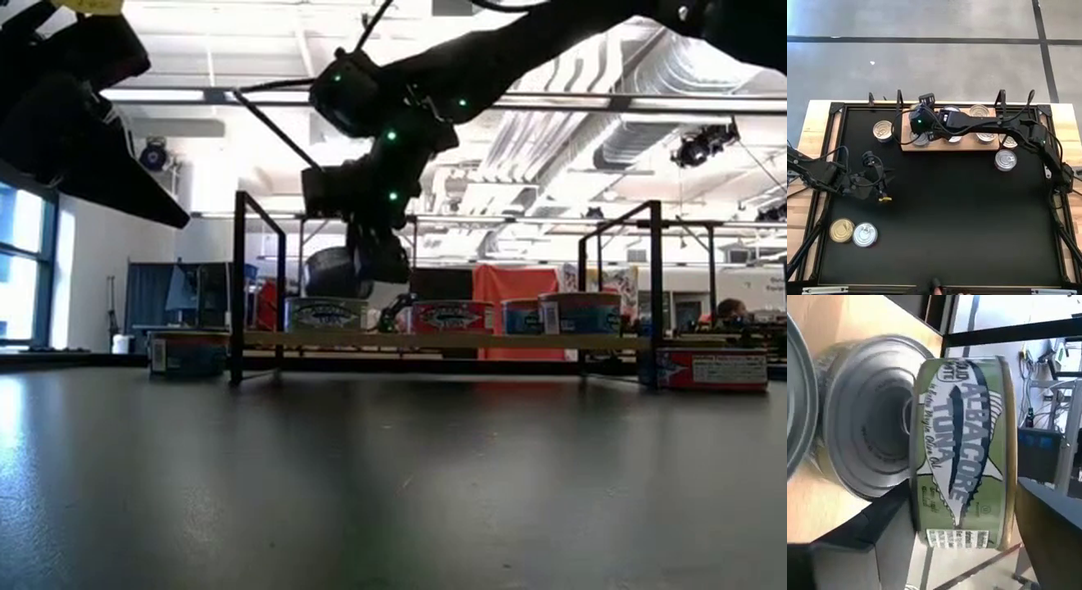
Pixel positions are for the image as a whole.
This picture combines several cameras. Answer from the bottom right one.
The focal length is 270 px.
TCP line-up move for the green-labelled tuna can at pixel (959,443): left by 5 millimetres; up by 24 millimetres
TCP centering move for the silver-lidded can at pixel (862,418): left by 43 millimetres; up by 28 millimetres
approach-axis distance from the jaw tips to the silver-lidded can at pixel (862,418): 6 millimetres
